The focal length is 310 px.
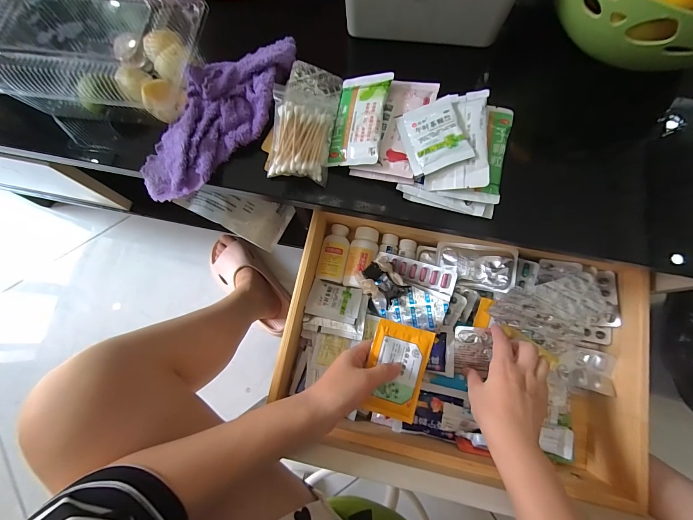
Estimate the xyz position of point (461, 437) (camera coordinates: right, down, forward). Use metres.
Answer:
(0.149, 0.230, 0.402)

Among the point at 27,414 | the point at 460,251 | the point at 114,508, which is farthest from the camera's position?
the point at 460,251

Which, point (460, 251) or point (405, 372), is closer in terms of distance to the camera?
point (405, 372)

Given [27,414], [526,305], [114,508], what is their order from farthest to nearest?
[526,305] > [27,414] > [114,508]

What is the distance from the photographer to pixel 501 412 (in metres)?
0.326

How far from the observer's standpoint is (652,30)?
27.6 cm

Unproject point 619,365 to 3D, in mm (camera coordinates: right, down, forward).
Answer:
(355, 137, 403)

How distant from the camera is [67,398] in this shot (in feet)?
0.902

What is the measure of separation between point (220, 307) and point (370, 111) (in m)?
0.367

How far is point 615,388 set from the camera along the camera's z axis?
0.398 metres

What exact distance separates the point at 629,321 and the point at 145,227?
95.9 cm

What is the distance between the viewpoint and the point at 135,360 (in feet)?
1.050

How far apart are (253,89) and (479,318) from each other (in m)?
0.403

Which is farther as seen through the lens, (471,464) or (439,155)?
(471,464)

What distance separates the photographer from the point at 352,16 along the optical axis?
13.71 inches

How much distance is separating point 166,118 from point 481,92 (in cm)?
33.6

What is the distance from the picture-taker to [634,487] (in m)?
0.350

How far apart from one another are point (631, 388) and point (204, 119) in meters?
0.588

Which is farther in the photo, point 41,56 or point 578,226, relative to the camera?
point 578,226

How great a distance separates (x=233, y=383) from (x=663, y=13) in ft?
2.511

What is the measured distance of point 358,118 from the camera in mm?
328

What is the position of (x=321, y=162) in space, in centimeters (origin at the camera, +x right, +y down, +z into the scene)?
(-2.7, -10.3, 32.6)

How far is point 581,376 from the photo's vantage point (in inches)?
16.18
